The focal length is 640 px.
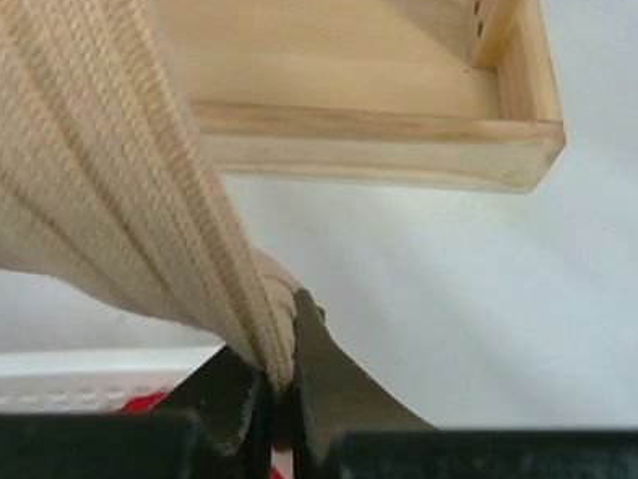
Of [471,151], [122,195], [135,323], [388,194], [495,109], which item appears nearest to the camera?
[122,195]

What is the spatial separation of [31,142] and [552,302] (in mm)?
338

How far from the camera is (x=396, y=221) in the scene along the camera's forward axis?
385 millimetres

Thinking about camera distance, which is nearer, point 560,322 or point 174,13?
point 560,322

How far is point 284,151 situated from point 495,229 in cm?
13.6

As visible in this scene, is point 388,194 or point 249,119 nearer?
point 249,119

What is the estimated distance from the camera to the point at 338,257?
14.60 inches

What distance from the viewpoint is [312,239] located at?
1.228 feet

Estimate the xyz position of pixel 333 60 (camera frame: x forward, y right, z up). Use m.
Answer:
(0.433, 0.010, 0.122)

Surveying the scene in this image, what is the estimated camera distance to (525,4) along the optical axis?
39.2cm

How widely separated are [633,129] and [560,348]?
175 mm

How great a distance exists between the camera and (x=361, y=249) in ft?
1.23

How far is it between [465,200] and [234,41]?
0.621 ft

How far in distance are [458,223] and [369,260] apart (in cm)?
6.2

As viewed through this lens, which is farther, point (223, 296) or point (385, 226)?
point (385, 226)

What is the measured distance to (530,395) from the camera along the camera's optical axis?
1.129 ft

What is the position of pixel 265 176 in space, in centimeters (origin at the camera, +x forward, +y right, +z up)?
(39.0, -3.3, 3.9)

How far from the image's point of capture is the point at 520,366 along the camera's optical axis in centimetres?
35.1

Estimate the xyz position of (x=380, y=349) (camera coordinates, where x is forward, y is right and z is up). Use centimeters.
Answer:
(34.7, 3.3, -5.9)

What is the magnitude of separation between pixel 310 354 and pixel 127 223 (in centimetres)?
3.7

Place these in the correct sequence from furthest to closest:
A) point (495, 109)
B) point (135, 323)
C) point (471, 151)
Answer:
point (495, 109)
point (471, 151)
point (135, 323)

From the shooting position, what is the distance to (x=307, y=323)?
0.399 feet

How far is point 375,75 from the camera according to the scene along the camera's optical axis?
430 mm
